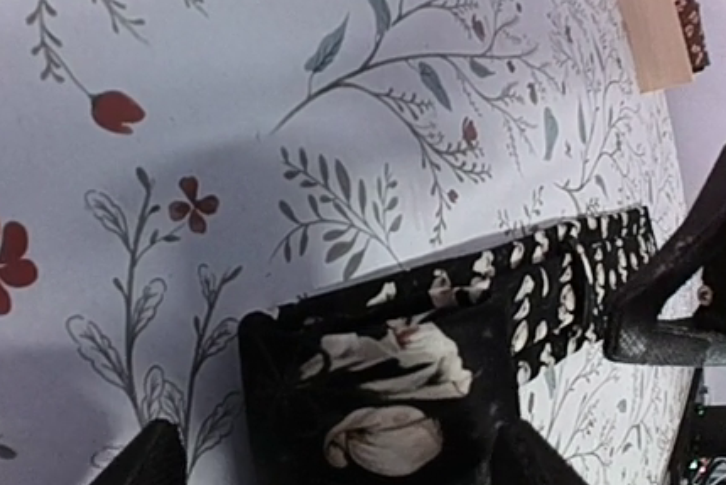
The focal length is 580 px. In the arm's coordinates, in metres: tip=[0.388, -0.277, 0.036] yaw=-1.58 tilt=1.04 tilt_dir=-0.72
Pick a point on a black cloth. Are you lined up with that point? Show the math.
Black cloth: at (382, 384)
Going straight down, the gripper lands at: (325, 446)
Error right in the picture ≈ 0.004 m
Error up in the picture ≈ 0.012 m
Picture right, in the arm's axes = (cos(yaw), sin(yaw)) = (cos(-1.58), sin(-1.58)) = (-0.009, -1.000)
Picture up, in the arm's axes = (-sin(yaw), cos(yaw)) = (1.000, -0.009)
Move = error right * picture right + error up * picture up = 0.004 * (-0.009, -1.000) + 0.012 * (1.000, -0.009) = (0.012, -0.004) m
Goal = tip + move = (0.388, -0.277) + (0.012, -0.004) = (0.400, -0.281) m
Length of the move = sqrt(0.012^2 + (-0.004)^2) = 0.013 m
Lined up (within 0.02 m)? 0.013 < 0.02, so yes
